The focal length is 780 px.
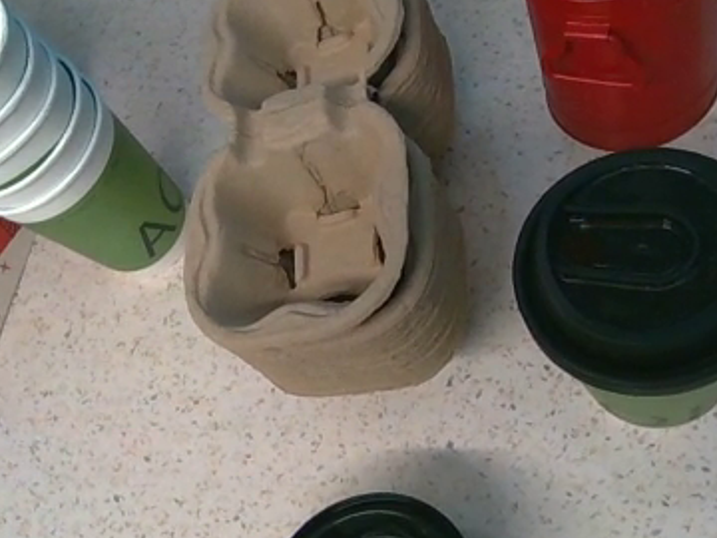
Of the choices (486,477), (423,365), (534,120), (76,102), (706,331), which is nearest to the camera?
(706,331)

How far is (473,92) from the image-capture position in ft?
1.498

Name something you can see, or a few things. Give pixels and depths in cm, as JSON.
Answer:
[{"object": "takeout coffee", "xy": [652, 275], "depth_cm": 24.4}, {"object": "brown moulded-pulp cup carriers", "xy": [323, 206], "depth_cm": 36.5}]

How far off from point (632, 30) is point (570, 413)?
6.68 inches

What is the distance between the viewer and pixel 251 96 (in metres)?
0.388

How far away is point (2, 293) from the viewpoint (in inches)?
20.30

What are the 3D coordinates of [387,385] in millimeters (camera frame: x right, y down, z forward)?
(13, 51, 338)

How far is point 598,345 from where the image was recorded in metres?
0.245

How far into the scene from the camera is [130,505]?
0.421 meters

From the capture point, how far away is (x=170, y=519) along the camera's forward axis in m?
0.409

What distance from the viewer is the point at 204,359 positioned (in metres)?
0.446

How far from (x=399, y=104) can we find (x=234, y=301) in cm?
11.5

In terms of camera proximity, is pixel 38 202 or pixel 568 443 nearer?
pixel 568 443

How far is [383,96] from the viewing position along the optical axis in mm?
348

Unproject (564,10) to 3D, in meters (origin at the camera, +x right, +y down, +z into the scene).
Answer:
(0.085, -0.107, 0.322)

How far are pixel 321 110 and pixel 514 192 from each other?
0.433 ft

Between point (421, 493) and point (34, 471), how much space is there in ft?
0.776

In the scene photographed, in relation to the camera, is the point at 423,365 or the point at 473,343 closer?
the point at 423,365
